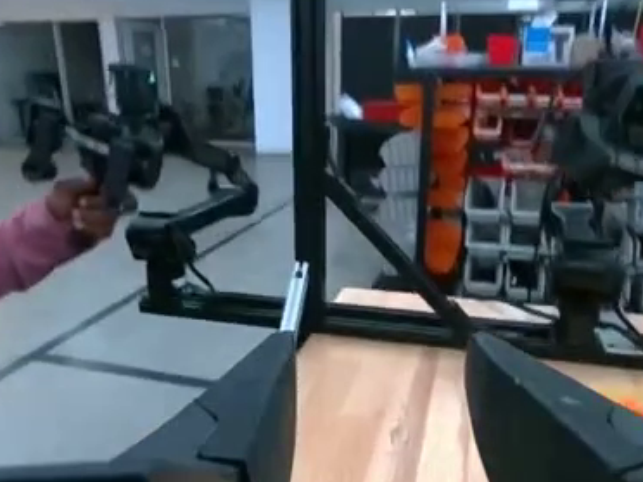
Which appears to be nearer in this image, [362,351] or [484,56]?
[362,351]

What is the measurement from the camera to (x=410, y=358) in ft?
2.38

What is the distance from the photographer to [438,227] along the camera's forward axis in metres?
2.74

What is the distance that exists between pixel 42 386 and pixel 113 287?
106.3 centimetres

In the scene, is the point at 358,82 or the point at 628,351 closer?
the point at 628,351

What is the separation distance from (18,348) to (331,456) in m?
2.49

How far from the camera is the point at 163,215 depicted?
0.83 metres

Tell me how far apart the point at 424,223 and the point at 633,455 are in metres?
2.71

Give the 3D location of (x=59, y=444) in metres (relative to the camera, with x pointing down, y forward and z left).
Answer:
(0.698, 1.899, 0.895)

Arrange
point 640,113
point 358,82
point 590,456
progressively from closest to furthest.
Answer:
point 590,456, point 640,113, point 358,82

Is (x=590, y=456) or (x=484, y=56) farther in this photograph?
(x=484, y=56)

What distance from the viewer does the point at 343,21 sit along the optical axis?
454.1 centimetres

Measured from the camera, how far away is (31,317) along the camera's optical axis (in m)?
2.91

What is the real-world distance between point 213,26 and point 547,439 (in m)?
5.60

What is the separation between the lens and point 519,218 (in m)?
2.26

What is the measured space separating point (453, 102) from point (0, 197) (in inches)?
143.89

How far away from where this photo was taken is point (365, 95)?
14.805ft

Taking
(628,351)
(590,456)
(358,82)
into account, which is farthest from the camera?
(358,82)

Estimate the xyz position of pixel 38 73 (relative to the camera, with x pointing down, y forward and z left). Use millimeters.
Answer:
(-1586, 5386, 2678)

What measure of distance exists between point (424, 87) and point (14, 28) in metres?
4.50

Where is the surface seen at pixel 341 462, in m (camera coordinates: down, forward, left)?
(0.214, 0.532, -0.019)

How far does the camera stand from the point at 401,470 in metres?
0.52

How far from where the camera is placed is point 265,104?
207.11 inches
